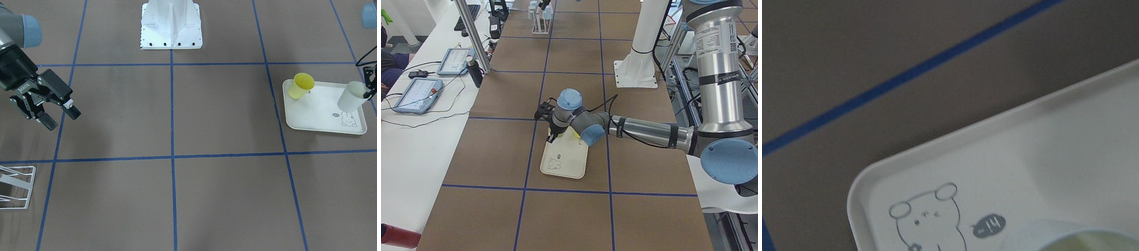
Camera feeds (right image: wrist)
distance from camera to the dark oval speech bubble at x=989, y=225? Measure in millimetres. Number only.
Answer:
289
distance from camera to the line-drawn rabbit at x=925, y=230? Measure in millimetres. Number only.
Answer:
289
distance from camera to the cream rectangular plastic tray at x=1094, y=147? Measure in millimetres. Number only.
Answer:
300
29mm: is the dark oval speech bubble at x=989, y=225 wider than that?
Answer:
No
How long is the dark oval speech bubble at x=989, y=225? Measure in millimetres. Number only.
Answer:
28
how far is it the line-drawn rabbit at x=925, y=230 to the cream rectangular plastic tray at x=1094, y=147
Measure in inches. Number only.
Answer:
6.3
